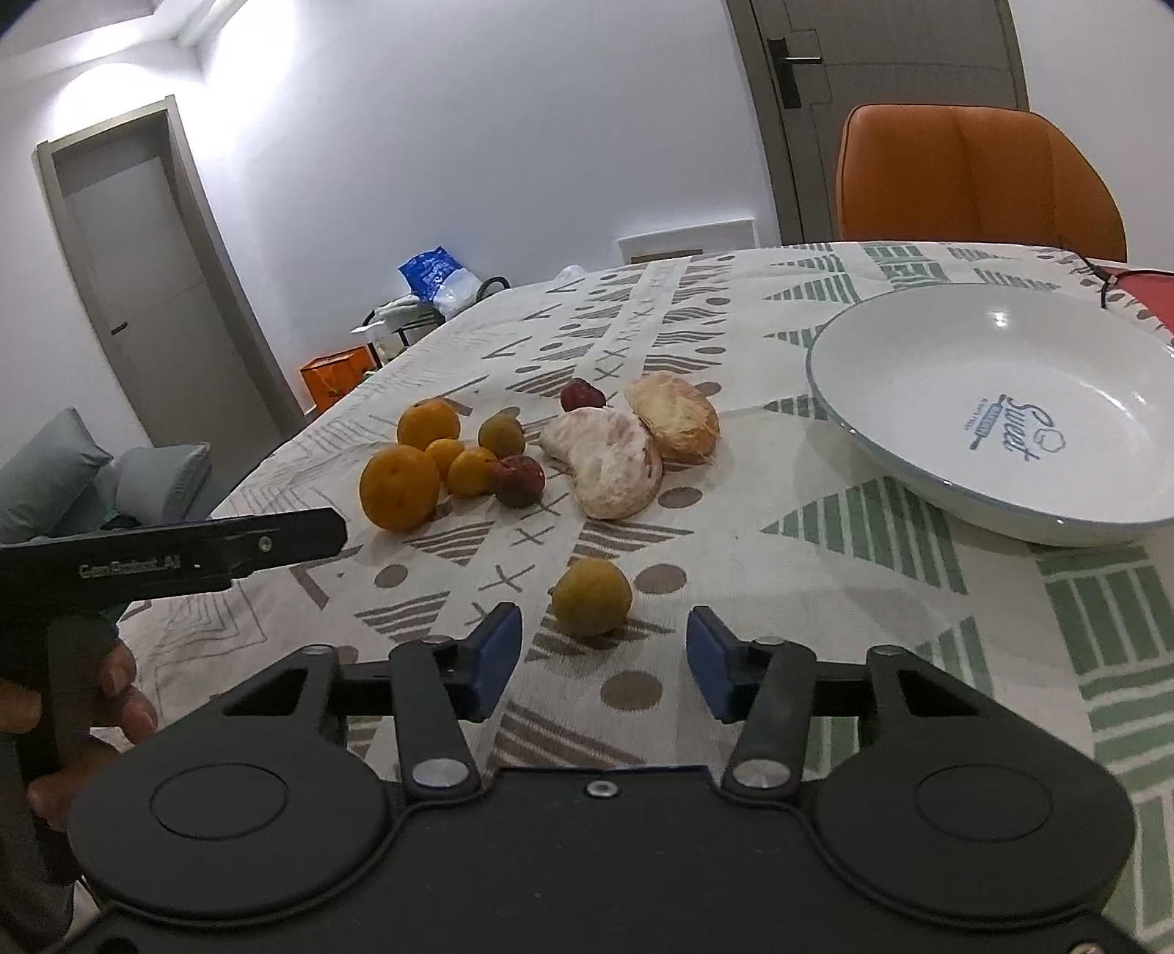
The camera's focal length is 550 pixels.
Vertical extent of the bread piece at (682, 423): 2 centimetres
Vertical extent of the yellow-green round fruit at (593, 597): 2 centimetres
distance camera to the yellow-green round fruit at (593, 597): 17 centimetres
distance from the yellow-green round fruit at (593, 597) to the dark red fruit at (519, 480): 9 centimetres
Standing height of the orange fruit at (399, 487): 3 centimetres
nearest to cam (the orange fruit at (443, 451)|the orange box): the orange fruit
